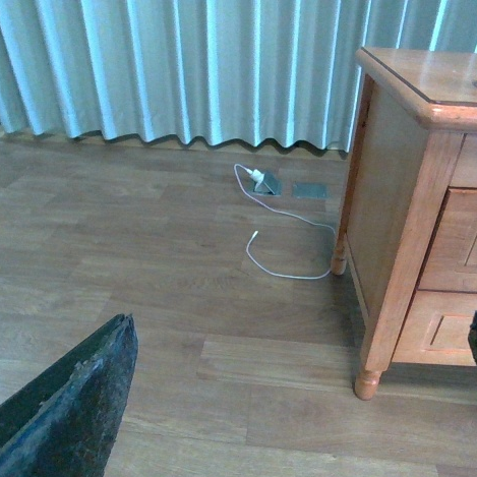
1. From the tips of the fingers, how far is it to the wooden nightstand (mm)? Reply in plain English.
446 millimeters.
